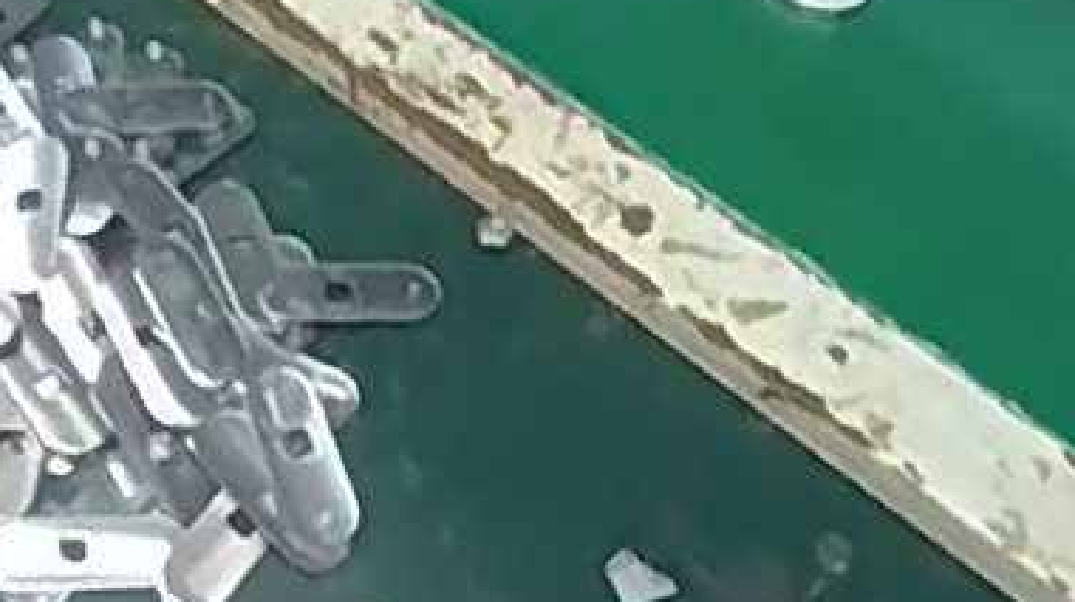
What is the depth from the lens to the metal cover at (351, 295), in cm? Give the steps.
Edge pixels: (258, 295), (444, 295)
Real span across the view ≈ 5.3 cm
Span in the image = 444 − 258 = 186 px
Focal length ≈ 1680 px
Depth = focal length × real span ÷ span in the image = 1680 × 5.3 ÷ 186 = 47.9 cm
